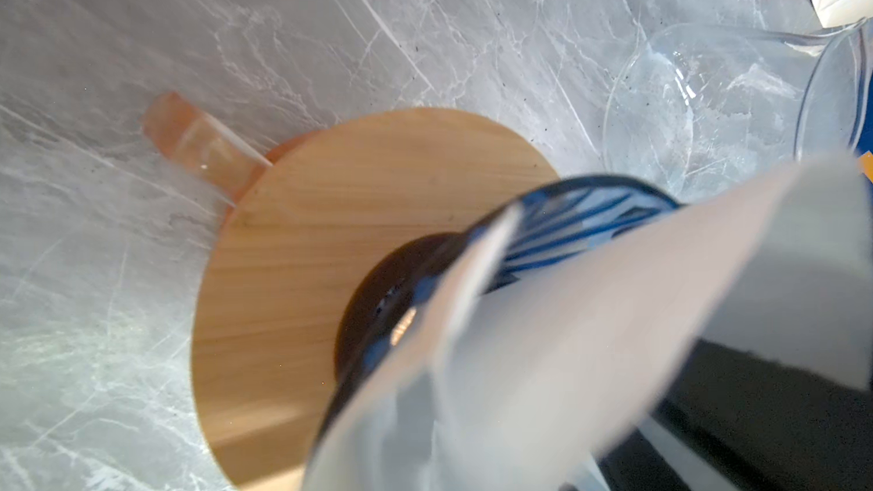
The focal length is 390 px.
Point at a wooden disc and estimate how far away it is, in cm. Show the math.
Pixel: (393, 178)
Edge pixels: (203, 433), (461, 111)
Size in pixels = √((461 − 203)² + (433 − 111)²) = 413 px
Actual size ≈ 9.2 cm
Distance = focal length × actual size / size in pixels = 390 × 9.2 / 413 = 8.7 cm
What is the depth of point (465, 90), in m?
0.20
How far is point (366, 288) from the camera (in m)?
0.10
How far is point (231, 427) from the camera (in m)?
0.09
